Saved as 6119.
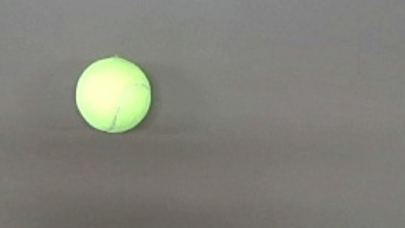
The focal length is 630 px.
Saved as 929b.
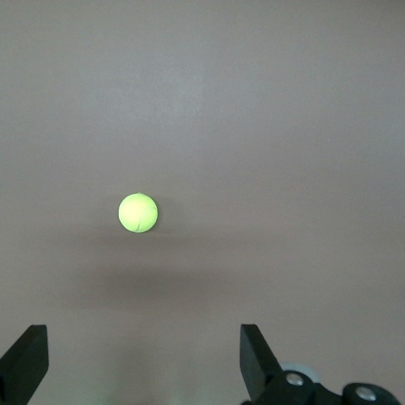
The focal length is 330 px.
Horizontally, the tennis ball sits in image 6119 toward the left.
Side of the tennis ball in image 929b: left.
